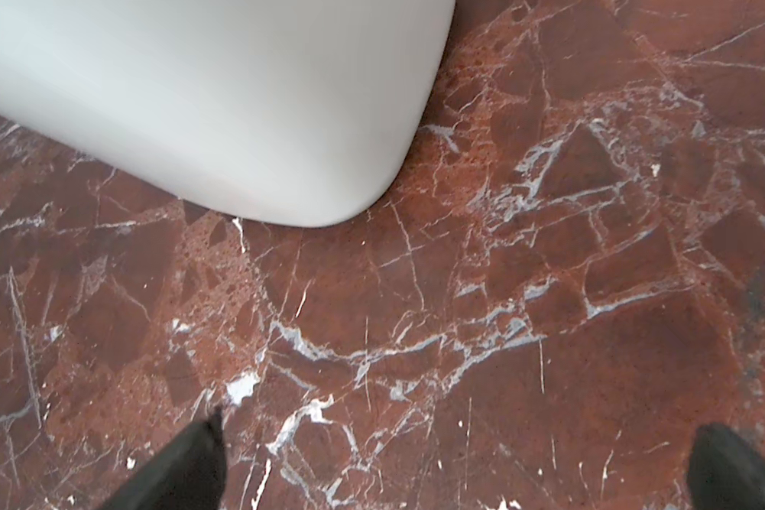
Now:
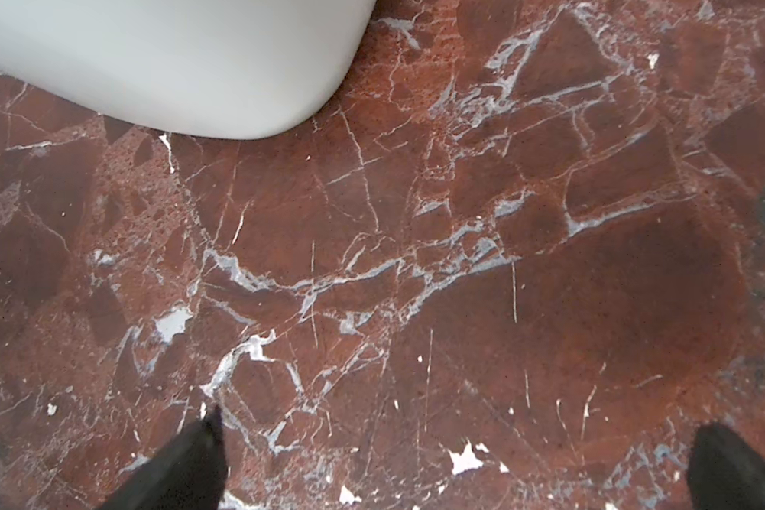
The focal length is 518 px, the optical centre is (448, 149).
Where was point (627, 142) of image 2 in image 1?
[636, 239]
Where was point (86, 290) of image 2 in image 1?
[164, 355]
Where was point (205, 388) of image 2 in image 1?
[271, 446]
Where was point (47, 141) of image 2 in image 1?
[132, 220]
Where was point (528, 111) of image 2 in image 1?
[551, 209]
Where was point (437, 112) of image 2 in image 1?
[474, 207]
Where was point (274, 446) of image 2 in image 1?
[332, 500]
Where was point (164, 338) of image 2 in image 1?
[234, 400]
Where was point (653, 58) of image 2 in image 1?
[655, 168]
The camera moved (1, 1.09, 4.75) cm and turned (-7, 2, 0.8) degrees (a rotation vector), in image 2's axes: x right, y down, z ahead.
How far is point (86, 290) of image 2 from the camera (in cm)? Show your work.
Match in image 1: (164, 355)
Lens distortion: small, but non-square pixels can throw off triangulation
Depth ≈ 28.0 cm
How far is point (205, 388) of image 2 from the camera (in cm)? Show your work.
Match in image 1: (271, 446)
Lens distortion: small, but non-square pixels can throw off triangulation
Depth ≈ 23.7 cm
